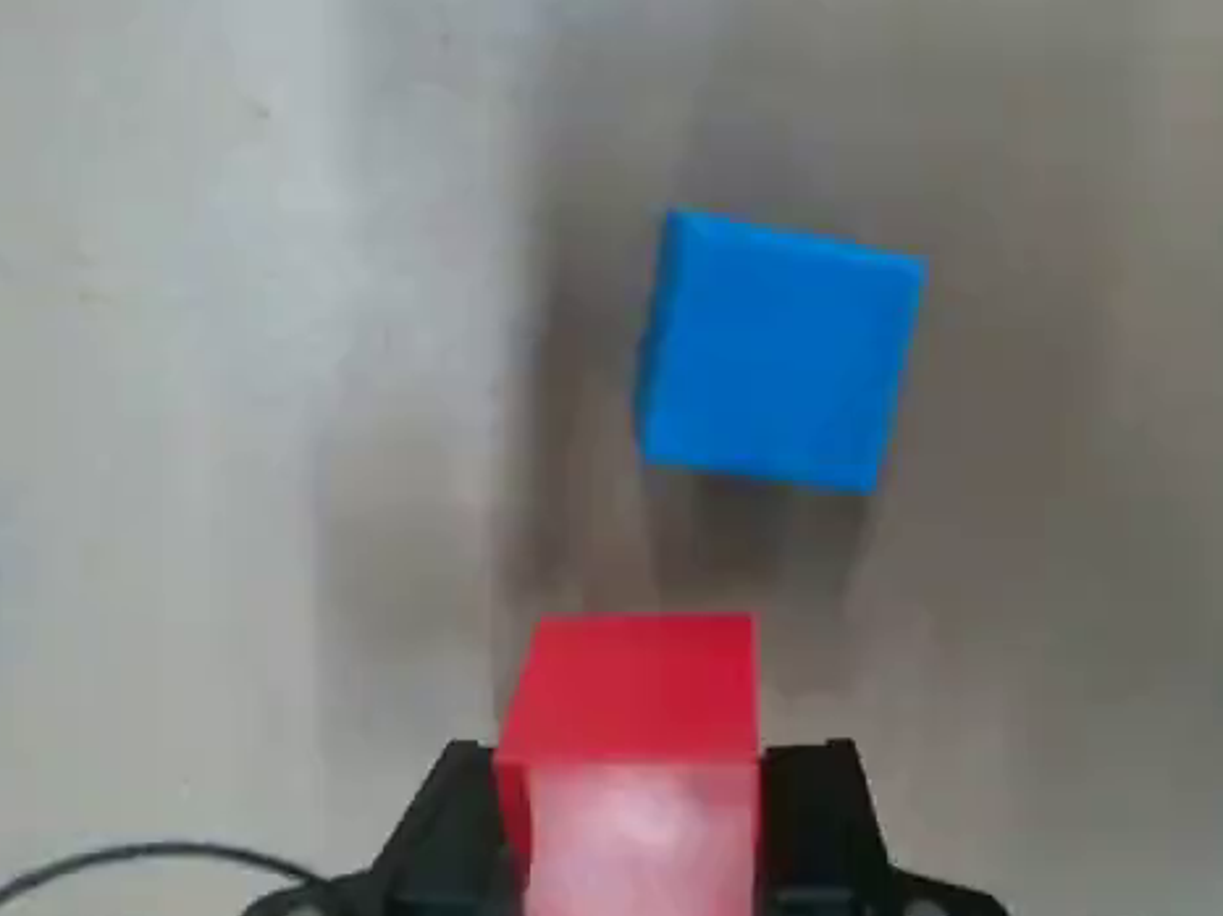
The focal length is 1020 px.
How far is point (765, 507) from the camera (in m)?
0.185
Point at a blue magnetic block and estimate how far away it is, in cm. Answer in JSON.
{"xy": [772, 350], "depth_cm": 14.2}
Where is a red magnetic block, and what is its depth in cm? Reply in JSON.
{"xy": [633, 767], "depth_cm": 12.1}
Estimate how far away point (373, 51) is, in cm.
15.8
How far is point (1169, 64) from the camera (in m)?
0.173
